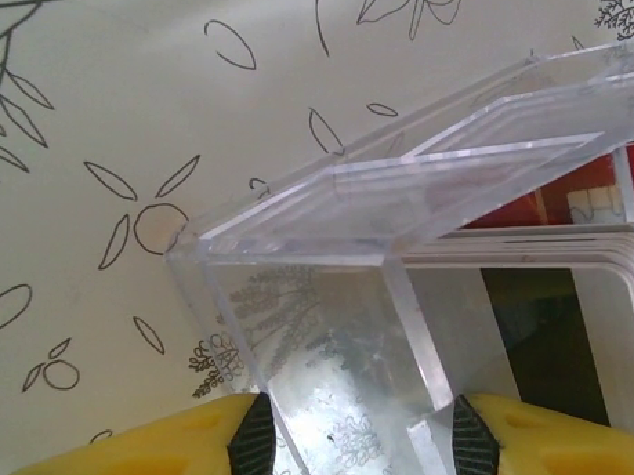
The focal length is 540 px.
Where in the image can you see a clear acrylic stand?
(362,290)

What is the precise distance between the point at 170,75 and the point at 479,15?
69 millimetres

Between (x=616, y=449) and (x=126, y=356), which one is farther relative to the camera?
(x=126, y=356)

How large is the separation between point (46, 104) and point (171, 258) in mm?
31

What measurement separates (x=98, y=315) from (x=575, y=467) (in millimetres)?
75

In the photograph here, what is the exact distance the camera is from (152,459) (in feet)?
0.235

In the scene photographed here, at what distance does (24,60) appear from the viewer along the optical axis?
0.269 feet

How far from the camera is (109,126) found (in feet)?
0.289

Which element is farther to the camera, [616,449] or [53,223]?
[53,223]

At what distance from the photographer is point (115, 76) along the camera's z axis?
0.087 meters

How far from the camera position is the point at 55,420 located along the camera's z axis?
0.300ft

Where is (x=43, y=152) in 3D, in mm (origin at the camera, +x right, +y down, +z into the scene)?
(-42, -13, 85)

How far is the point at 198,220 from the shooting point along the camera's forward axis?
96 millimetres

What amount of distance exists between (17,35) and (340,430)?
0.302 feet

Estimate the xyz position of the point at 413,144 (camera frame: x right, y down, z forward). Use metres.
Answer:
(0.019, -0.019, 0.106)

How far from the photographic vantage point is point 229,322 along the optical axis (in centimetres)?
10.1

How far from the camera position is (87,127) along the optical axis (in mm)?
87
